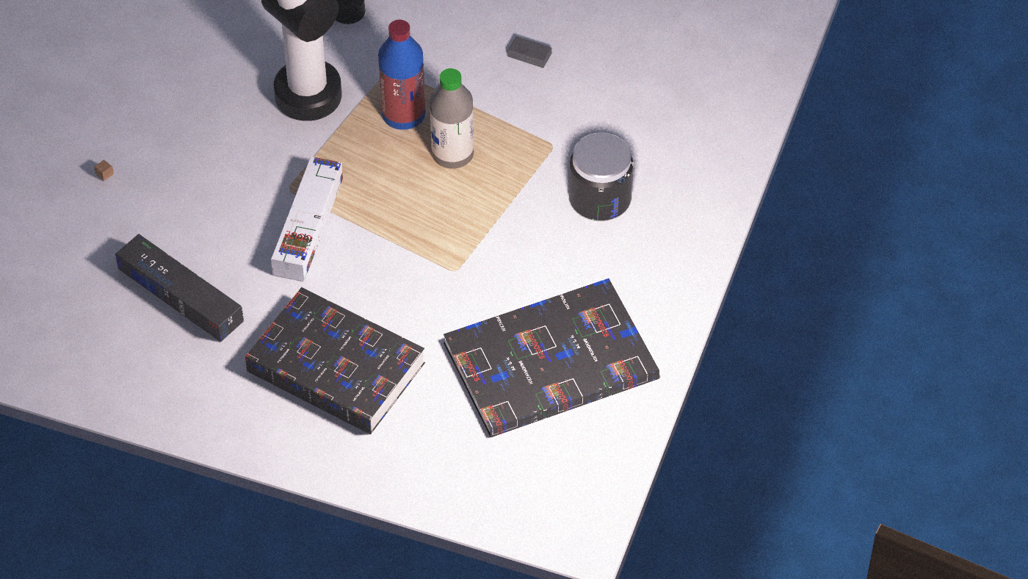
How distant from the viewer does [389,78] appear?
3.895 meters

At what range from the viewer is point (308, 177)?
152.69 inches

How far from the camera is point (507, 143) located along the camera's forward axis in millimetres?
3964

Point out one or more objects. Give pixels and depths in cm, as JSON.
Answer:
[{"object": "bottle", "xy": [402, 78], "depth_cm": 388.9}, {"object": "block", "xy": [103, 170], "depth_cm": 391.3}]

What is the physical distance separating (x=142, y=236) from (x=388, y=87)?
409 mm

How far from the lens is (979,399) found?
14.694 ft

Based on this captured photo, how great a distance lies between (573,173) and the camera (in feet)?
12.566

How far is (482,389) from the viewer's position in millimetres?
3684

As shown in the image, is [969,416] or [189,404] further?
[969,416]

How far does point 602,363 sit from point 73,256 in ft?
2.490

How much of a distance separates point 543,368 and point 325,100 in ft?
1.824

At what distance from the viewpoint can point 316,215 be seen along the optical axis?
3837 millimetres

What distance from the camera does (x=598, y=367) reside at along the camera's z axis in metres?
3.705

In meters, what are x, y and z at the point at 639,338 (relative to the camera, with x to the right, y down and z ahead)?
(0.169, 0.066, 3.734)

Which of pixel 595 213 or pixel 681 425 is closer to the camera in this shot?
pixel 595 213

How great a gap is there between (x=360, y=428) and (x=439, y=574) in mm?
673

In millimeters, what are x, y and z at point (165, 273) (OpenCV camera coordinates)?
(-477, -22, 3781)

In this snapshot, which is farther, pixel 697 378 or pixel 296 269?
pixel 697 378
